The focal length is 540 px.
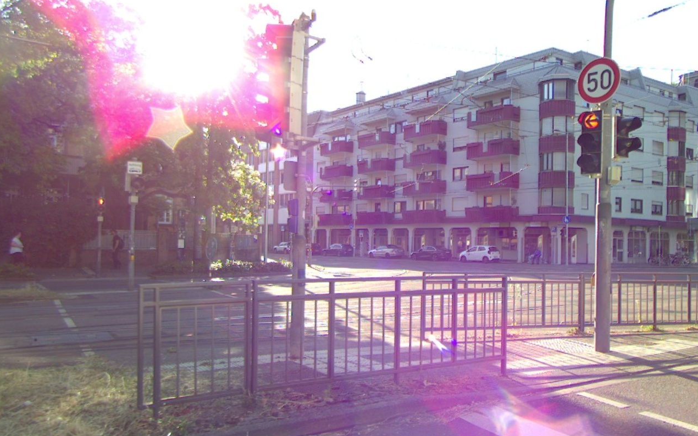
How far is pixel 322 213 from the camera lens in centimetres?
6625

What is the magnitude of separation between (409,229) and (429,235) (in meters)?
4.76

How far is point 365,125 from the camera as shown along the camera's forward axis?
204ft

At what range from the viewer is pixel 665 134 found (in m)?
52.4

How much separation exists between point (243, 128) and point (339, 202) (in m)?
45.0

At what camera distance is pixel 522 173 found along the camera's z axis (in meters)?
45.9

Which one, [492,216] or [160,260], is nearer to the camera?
[160,260]

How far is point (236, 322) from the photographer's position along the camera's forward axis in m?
9.60

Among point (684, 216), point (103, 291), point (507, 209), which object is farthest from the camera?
point (684, 216)

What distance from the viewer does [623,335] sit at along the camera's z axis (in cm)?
808

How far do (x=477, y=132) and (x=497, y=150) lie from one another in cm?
337

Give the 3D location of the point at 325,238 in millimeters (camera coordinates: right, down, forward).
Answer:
(-2896, 2433, 67871)

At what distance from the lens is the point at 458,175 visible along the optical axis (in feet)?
169

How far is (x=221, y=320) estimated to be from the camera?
32.1 feet

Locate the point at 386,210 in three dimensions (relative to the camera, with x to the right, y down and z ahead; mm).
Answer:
(4031, -787, 57778)

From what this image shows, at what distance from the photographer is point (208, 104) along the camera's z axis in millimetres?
23265

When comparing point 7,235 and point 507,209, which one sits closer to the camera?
point 7,235

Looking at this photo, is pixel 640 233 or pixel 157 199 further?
pixel 640 233

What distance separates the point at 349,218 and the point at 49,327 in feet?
180

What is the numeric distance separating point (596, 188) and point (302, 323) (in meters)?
5.16

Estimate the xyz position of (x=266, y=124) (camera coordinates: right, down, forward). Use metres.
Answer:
(-0.94, -1.02, 6.25)

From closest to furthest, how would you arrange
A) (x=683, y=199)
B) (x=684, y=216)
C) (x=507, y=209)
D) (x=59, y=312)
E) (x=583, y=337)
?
(x=583, y=337)
(x=59, y=312)
(x=507, y=209)
(x=684, y=216)
(x=683, y=199)

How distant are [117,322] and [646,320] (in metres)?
9.20
